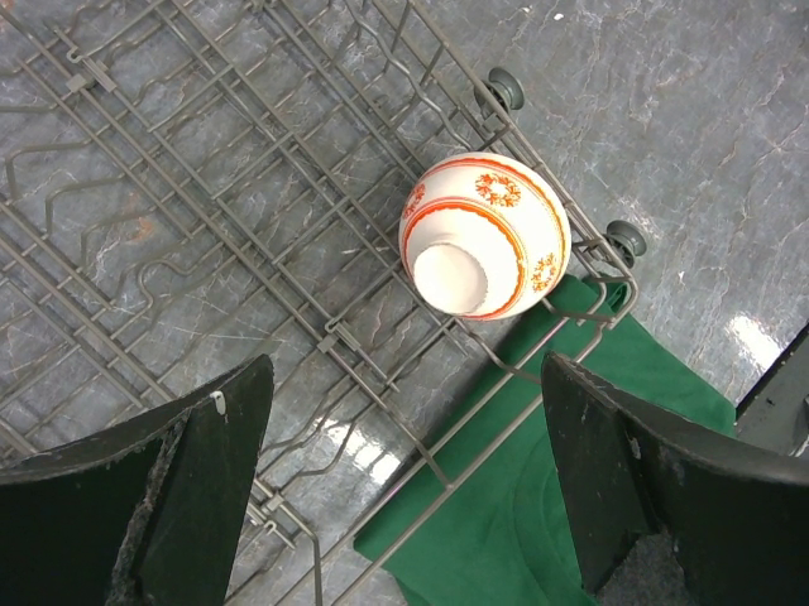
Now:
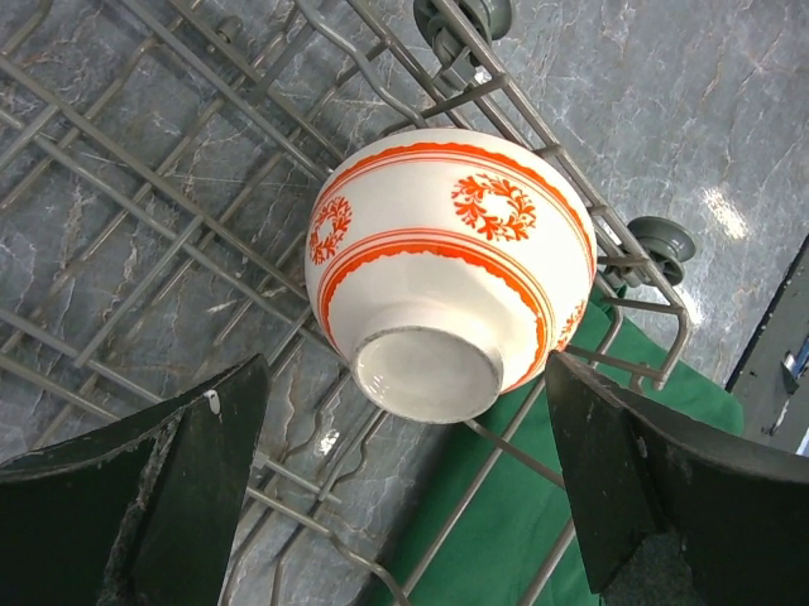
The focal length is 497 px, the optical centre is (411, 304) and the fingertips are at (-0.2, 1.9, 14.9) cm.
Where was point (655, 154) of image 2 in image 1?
[671, 202]
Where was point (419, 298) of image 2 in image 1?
[450, 231]
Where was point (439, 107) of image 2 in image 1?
[485, 144]
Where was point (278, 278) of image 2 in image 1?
[385, 240]
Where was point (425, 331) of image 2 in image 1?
[450, 246]
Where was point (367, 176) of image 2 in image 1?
[436, 173]
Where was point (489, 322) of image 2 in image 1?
[487, 248]
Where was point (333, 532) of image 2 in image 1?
[391, 411]
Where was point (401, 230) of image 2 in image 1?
[446, 197]
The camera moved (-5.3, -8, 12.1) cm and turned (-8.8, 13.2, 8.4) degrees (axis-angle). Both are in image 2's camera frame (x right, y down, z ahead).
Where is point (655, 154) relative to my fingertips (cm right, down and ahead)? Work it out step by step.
In image 1: (671, 202)
Lens distortion: small
Corrected for the turn = (671, 202) rotated by (8.8, -13.2, -8.4) degrees = (526, 104)
Shift in x = 526 - 655 = -129 px
Pixels from centre = 526 - 411 = 115 px
Depth = (focal length × move right - pixels from centre × move ahead) / shift = (497 × (-5.3) - 115 × 12.1) / (-129) = (-2634.1 - 1391.5) / (-129) = -4025.6 / (-129) = 31.2 cm
Right of the camera ≈ 15.5 cm
Down from the camera ≈ -9.5 cm
From the fingertips = (right, down, depth) - fingertips = (15.5, -9.5, 31.2) - (-0.2, 1.9, 14.9) = (15.7, -11.4, 16.3) cm
Between the fingers? no
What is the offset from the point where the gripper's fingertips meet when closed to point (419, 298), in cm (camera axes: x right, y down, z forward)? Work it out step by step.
In image 1: (450, 231)
Lens distortion: small
Corrected for the turn = (450, 231) rotated by (8.8, -13.2, -8.4) degrees = (317, 153)
Shift in y = 153 - 298 = -145 px
Pixels from centre = 153 - 304 = -151 px
Depth = (focal length × move down - pixels from centre × move ahead) / shift = (497 × (-8) - (-151) × 12.1) / (-145) = (-3976 - (-1827.1)) / (-145) = -2148.9 / (-145) = 14.8 cm
Right of the camera = (x - centre x) × depth / focal length = (419 - 411) × 14.8 / 497 = 0.2 cm
Down from the camera = (y - centre y) × depth / focal length = (298 - 304) × 14.8 / 497 = -0.2 cm
From the fingertips = (right, down, depth) - fingertips = (0.2, -0.2, 14.8) - (-0.2, 1.9, 14.9) = (0.4, -2.1, -0.1) cm
Between the fingers? maybe
